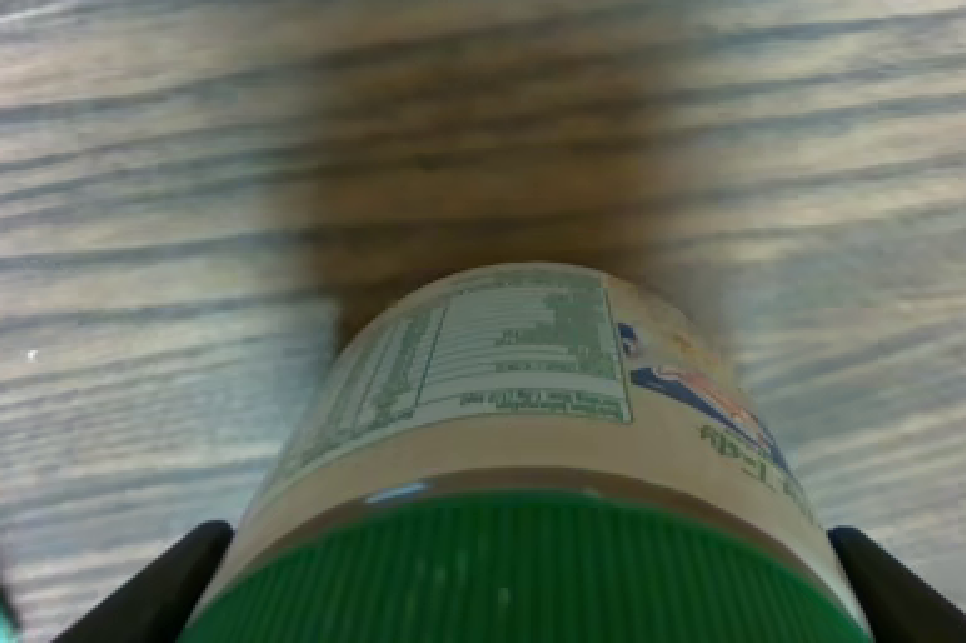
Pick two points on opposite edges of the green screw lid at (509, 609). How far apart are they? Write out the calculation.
True size ~ 5.3 cm
Opposite edges: (208, 609), (837, 609)
Size in pixels = 837 - 208 = 629 px
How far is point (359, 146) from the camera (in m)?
0.117
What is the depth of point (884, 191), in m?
0.124
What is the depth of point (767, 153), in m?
0.121
